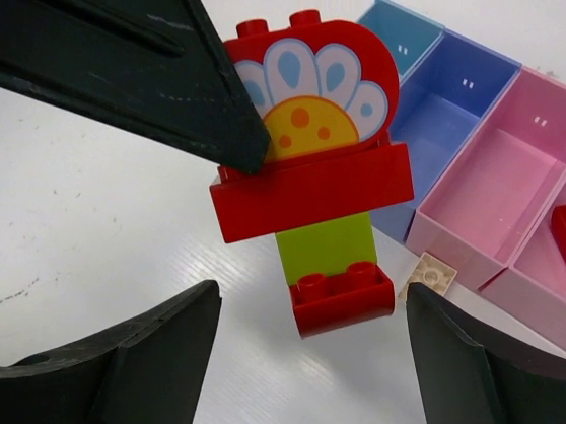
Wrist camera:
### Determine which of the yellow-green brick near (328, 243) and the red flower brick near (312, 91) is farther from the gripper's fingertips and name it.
red flower brick

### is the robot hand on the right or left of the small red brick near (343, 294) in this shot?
left

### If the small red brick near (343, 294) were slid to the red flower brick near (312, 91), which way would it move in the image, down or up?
up

